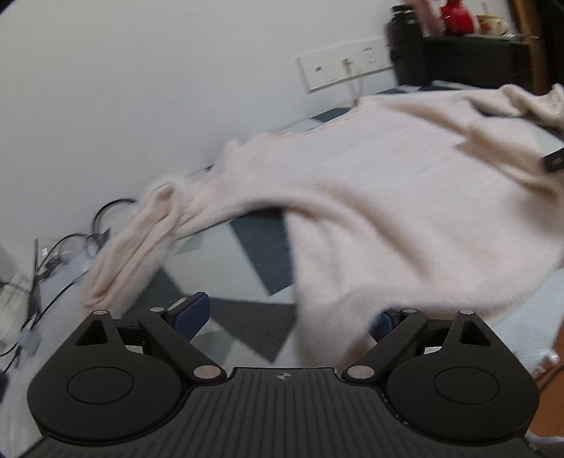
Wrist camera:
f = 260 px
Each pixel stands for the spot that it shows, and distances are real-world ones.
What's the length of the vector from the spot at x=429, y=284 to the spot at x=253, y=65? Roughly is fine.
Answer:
21 inches.
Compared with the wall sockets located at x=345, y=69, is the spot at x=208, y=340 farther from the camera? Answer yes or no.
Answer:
No.
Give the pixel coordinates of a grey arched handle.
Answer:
No grey arched handle visible.
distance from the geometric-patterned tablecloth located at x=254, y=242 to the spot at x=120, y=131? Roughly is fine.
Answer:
16 inches.
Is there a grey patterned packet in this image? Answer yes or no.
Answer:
No.
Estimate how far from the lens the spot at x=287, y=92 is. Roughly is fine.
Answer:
21 inches.
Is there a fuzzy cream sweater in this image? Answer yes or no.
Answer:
Yes.
